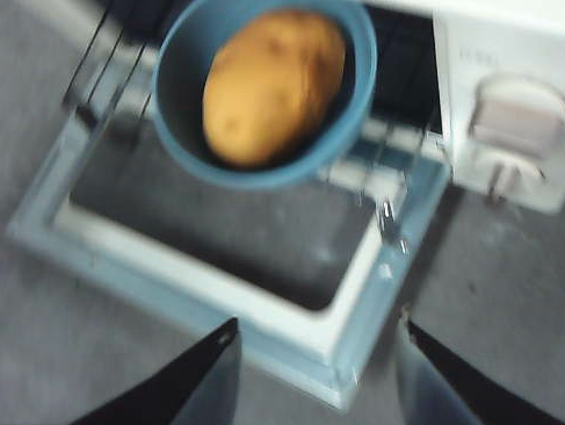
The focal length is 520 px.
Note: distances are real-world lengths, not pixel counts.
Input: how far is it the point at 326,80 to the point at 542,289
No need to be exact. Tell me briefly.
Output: Estimated: 19 cm.
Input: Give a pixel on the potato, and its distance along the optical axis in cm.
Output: 269,84, 27 cm
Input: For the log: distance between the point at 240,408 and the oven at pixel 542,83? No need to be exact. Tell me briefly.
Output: Close to 29 cm.
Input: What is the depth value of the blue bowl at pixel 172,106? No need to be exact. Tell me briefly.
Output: Somewhere near 30 cm.
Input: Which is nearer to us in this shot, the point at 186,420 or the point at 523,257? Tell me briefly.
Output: Looks like the point at 186,420.
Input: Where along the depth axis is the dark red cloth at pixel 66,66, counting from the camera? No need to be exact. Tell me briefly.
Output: There isn't a dark red cloth in this view.
